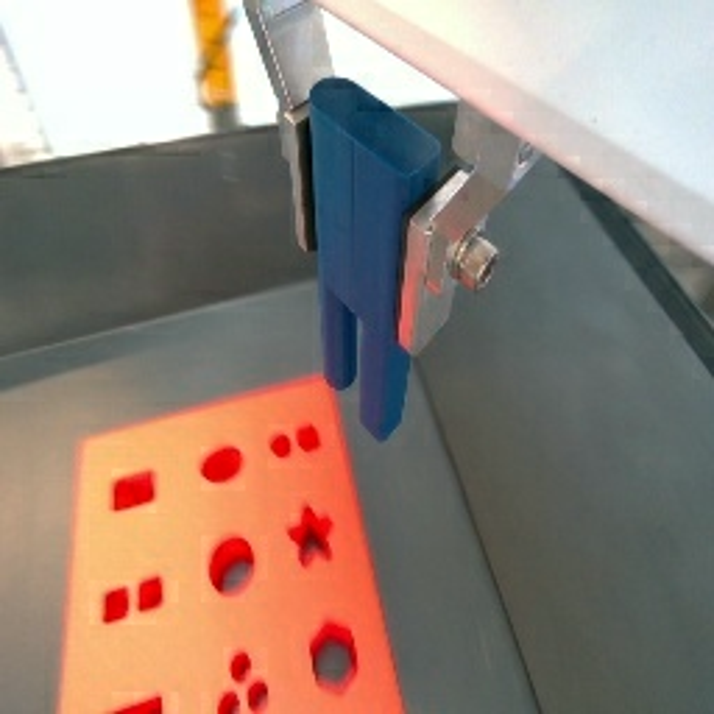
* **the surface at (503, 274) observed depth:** 44.2 cm
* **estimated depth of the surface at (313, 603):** 33.4 cm
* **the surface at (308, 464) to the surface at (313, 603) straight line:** 8.9 cm
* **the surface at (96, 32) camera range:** 50.3 cm
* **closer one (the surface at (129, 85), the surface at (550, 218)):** The surface at (550, 218)
